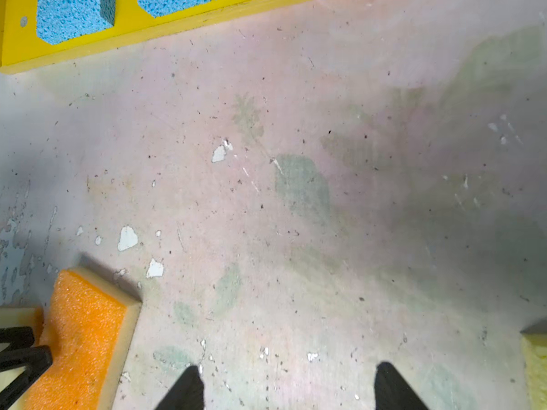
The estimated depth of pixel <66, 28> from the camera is 0.255 m.
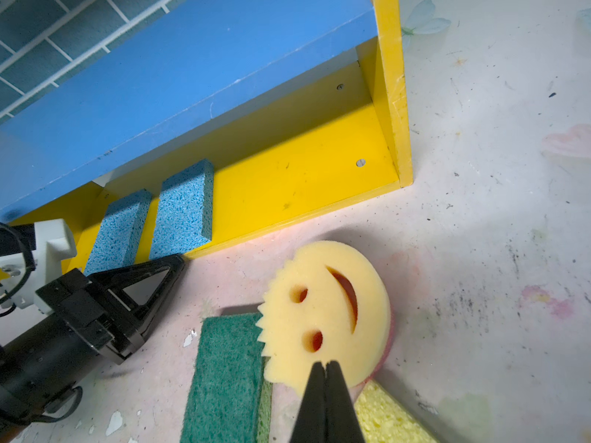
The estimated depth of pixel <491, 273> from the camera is 0.171 m.
